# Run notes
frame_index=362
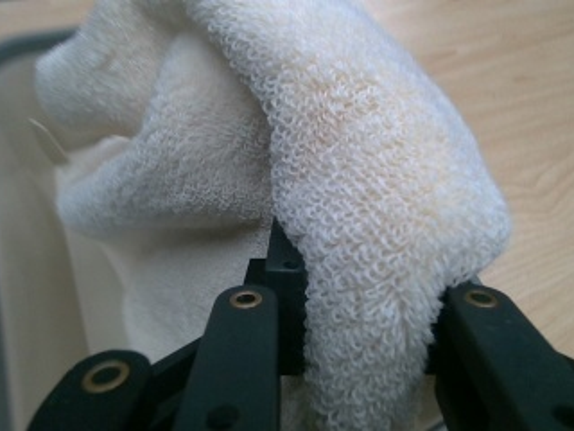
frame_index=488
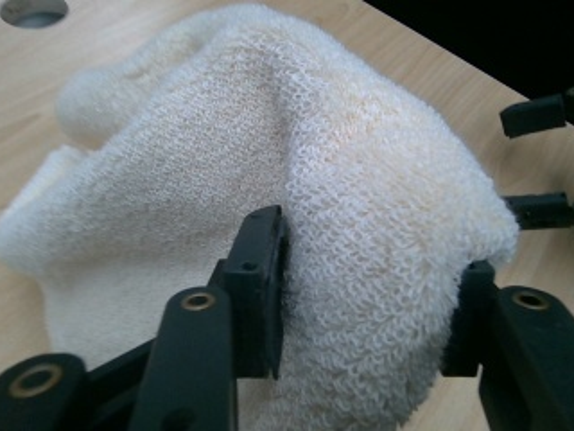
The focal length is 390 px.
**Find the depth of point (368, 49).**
35.3cm

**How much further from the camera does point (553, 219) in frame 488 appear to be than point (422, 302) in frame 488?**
14.3cm

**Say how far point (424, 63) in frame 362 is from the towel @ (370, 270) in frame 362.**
35.6cm

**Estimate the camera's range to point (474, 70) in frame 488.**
35.9cm

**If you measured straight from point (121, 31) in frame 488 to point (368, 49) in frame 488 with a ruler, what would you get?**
21.3cm

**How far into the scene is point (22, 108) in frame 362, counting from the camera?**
23.7cm

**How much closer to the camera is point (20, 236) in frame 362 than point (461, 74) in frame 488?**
15.5cm

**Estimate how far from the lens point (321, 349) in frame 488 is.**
7.7cm

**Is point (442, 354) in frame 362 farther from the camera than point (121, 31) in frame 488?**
No

